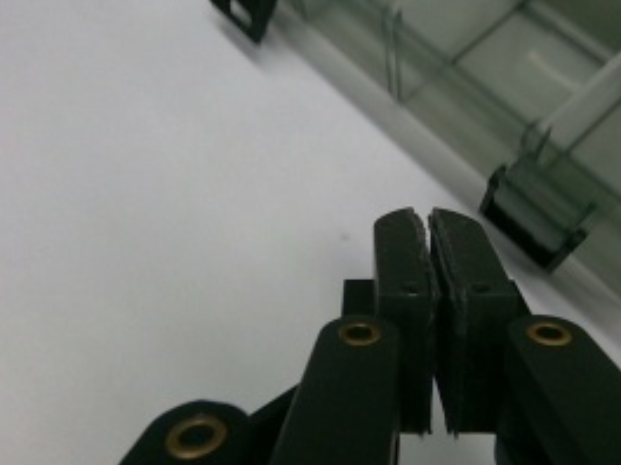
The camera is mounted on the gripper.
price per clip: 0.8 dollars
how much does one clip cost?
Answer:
one clip costs 0.8 dollars.
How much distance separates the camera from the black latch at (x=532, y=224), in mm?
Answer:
around 119 millimetres
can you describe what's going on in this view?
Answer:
a black gripper with its two fingers close together points up over a plain white surface. a clear container with black clips runs along the upper right, and the rest of the surface looks mostly empty.
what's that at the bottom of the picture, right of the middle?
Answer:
a black robot gripper
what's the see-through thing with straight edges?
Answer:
a clear plastic container
